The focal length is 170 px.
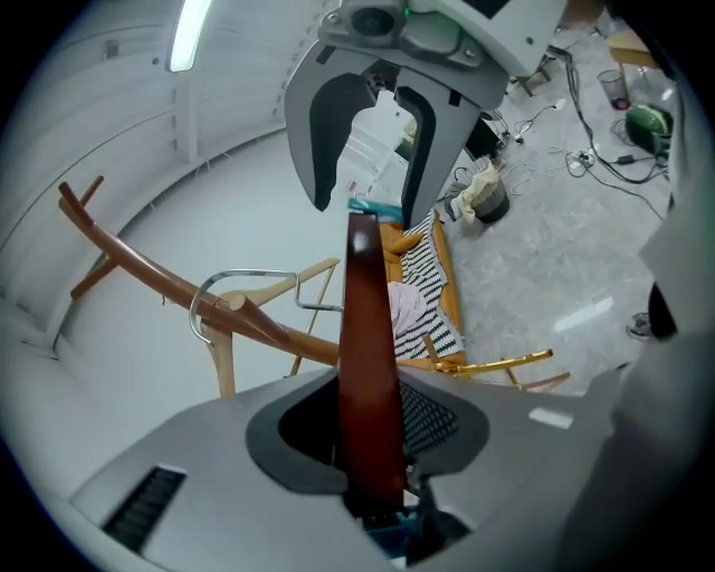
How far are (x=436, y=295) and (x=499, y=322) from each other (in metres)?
0.463

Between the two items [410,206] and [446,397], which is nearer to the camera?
[446,397]

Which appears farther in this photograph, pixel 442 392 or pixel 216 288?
pixel 216 288

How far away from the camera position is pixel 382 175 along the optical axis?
2.528m

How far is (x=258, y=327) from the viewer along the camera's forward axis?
0.145 meters

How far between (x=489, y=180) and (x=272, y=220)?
1.763m

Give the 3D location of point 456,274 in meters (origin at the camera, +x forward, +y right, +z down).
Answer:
(1.353, 0.848, -0.101)

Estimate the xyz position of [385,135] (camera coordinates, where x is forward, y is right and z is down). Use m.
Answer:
(3.843, 0.764, -4.287)

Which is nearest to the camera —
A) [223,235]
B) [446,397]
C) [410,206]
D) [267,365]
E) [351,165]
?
[446,397]

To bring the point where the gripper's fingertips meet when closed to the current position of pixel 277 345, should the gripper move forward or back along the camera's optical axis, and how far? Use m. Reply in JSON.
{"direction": "forward", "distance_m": 0.080}

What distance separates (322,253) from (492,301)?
55.47 inches

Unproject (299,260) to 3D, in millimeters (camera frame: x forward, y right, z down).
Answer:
(1354, -493, -208)

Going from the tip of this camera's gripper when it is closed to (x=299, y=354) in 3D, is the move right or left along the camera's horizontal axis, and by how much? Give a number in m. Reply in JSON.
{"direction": "left", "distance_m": 0.085}

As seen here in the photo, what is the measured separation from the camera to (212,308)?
0.162 metres

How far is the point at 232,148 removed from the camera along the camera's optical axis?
1.422m

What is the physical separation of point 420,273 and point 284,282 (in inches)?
45.50

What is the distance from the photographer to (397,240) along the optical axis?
1616 millimetres

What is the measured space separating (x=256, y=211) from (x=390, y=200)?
1.576 metres

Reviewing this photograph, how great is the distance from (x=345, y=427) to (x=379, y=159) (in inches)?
176.51

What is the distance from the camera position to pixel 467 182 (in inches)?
43.63

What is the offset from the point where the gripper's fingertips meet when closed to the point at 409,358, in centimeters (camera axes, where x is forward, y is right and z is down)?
(88.0, 30.8, 40.2)

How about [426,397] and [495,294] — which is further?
[495,294]

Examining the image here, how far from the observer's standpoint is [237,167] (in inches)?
55.44

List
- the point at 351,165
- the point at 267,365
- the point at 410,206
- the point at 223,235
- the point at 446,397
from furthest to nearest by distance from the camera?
the point at 351,165
the point at 223,235
the point at 267,365
the point at 410,206
the point at 446,397

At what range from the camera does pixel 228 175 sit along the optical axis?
4.308ft

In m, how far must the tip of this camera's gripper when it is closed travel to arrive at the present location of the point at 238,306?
0.108

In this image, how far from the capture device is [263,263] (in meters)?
1.187
